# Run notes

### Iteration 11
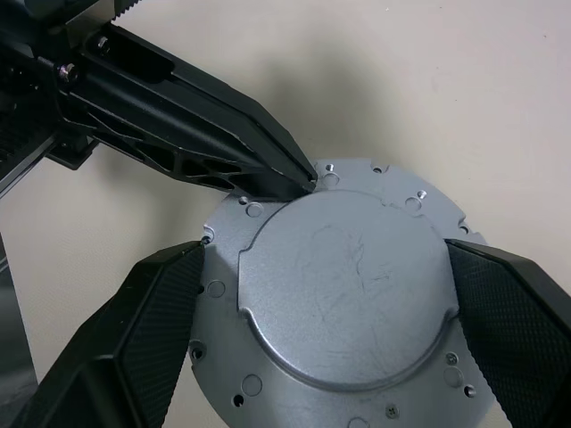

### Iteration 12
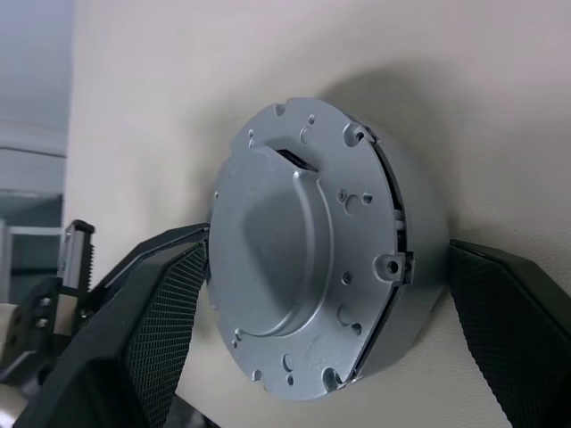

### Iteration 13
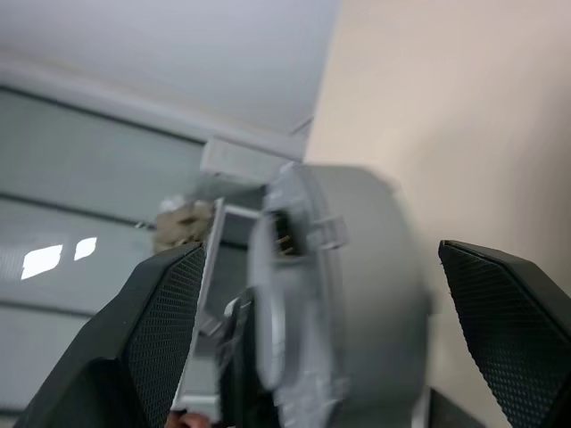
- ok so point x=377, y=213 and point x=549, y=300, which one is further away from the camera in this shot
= point x=377, y=213
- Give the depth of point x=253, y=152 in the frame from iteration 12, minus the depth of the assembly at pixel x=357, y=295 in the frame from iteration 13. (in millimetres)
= 27
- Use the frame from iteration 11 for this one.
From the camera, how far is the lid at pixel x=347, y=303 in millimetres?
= 87
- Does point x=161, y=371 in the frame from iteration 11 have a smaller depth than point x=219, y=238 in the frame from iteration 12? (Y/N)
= Y
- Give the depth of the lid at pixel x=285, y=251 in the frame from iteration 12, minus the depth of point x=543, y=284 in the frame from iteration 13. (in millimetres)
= 26
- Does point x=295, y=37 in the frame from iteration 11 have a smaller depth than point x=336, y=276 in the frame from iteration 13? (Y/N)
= N
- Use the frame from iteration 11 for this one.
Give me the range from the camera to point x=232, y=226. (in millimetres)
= 100
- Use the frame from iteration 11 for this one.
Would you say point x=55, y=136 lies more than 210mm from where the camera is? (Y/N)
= N
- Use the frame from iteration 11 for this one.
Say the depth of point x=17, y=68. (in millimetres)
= 84
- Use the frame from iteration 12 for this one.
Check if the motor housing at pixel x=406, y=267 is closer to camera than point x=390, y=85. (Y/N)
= Y
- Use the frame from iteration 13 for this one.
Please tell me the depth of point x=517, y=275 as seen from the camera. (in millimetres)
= 71
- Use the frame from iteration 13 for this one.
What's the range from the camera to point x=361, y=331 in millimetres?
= 83
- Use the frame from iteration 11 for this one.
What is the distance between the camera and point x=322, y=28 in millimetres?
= 195
